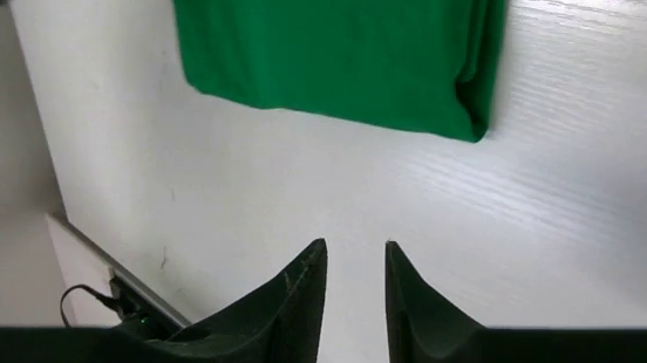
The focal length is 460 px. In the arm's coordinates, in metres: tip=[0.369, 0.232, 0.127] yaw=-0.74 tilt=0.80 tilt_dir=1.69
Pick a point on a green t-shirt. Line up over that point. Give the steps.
Green t-shirt: at (366, 18)
Spot straight below the gripper: (496, 166)
Error right in the picture ≈ -0.066 m
Error up in the picture ≈ 0.068 m
Picture right, in the arm's axes = (cos(yaw), sin(yaw)) = (cos(-0.74), sin(-0.74)) = (0.738, -0.674)
Picture up, in the arm's axes = (-sin(yaw), cos(yaw)) = (0.674, 0.738)
Move = error right × picture right + error up × picture up = -0.066 × (0.738, -0.674) + 0.068 × (0.674, 0.738) = (-0.003, 0.095) m
New position = tip + move = (0.369, 0.232) + (-0.003, 0.095) = (0.366, 0.327) m
Length of the move = √((-0.003)² + 0.095²) = 0.095 m
Lined up already (within 0.02 m)? 0.095 ≥ 0.02, so no
